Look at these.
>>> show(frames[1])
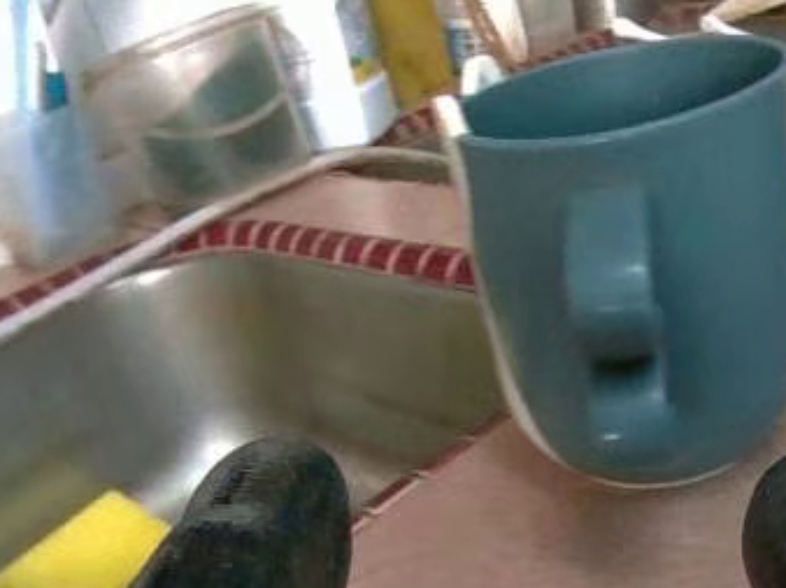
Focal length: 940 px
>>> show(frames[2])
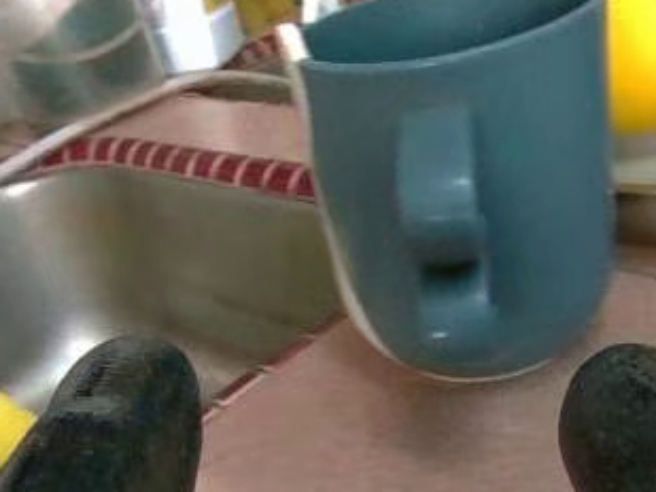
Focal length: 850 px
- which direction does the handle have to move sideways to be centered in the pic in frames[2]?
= left
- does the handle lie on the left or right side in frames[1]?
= right
